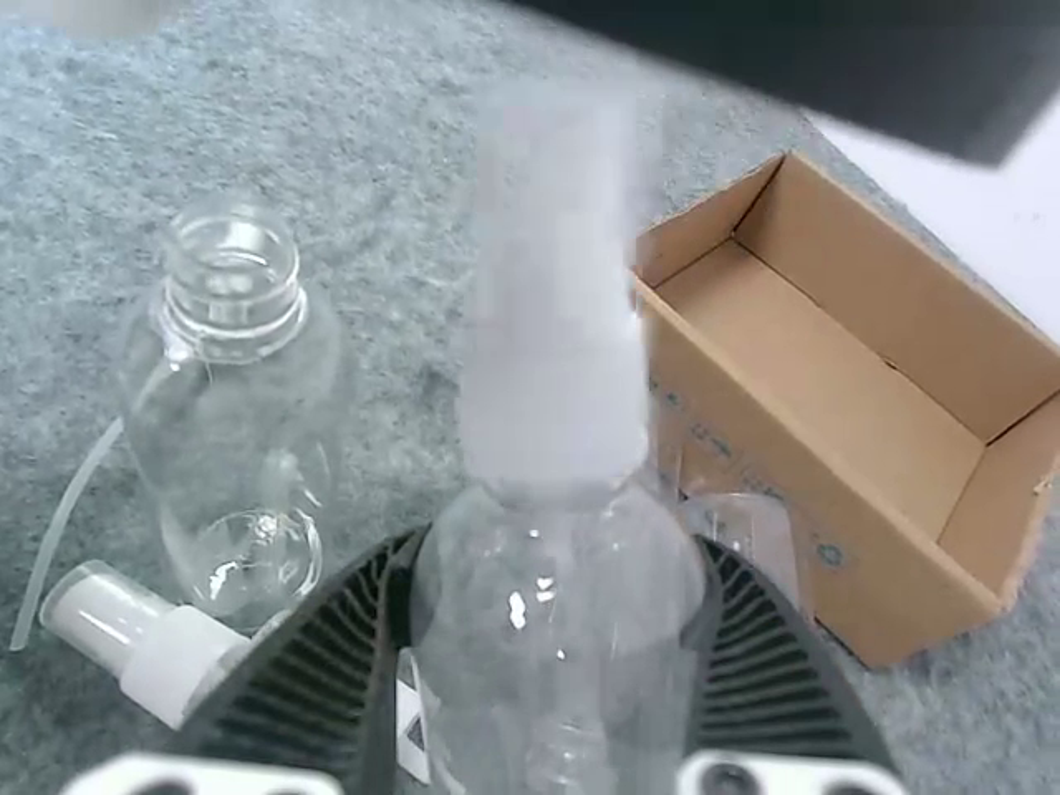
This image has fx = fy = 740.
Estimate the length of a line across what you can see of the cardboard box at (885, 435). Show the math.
True size ~ 15.7 cm
Opposite edges: (659, 224), (1026, 566)
Size in pixels = sqrt((1026 - 659)**2 + (566 - 224)**2) = 502 px
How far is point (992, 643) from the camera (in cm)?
25.7
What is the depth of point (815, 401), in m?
0.298
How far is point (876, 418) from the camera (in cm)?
30.3
